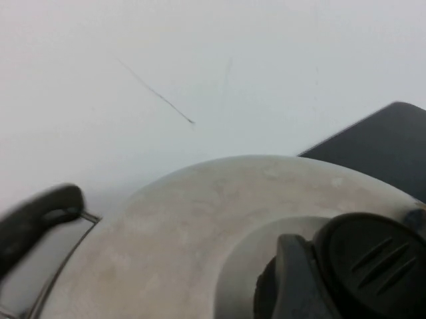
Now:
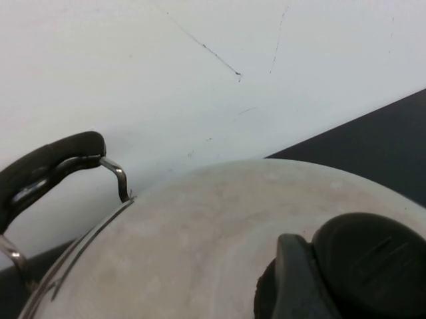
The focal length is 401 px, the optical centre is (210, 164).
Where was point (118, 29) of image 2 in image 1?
[83, 85]
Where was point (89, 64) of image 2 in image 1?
[53, 119]
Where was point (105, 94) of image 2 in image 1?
[68, 149]
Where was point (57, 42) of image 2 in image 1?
[23, 99]
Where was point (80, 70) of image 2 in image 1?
[44, 126]
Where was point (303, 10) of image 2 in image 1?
[247, 67]
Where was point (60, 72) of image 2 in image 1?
[24, 128]
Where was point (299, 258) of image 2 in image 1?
on the gripper
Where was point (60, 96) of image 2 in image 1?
[23, 153]
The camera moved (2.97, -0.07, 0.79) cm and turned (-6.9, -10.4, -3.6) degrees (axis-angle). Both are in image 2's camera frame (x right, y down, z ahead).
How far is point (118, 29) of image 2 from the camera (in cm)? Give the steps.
In image 1: (83, 85)
Lens distortion: small
Without the rotation = (83, 85) rotated by (6.9, 10.4, 3.6) degrees = (163, 32)
Disparity in x = 163 − 118 = 45 px
Pixels from centre = 163 − 210 = -47 px
Depth = (focal length × move right − pixels from centre × move ahead) / disparity = (401 × 2.97 − (-47) × 0.79) / 45 = (1190.97 − (-37.13)) / 45 = 1228.1 / 45 = 27.3 cm
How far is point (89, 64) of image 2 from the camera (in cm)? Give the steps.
In image 1: (53, 119)
Lens distortion: small
Without the rotation = (53, 119) rotated by (6.9, 10.4, 3.6) degrees = (134, 65)
Disparity in x = 134 − 89 = 45 px
Pixels from centre = 134 − 210 = -76 px
Depth = (focal length × move right − pixels from centre × move ahead) / disparity = (401 × 2.97 − (-76) × 0.79) / 45 = (1190.97 − (-60.04)) / 45 = 1251.01 / 45 = 27.8 cm
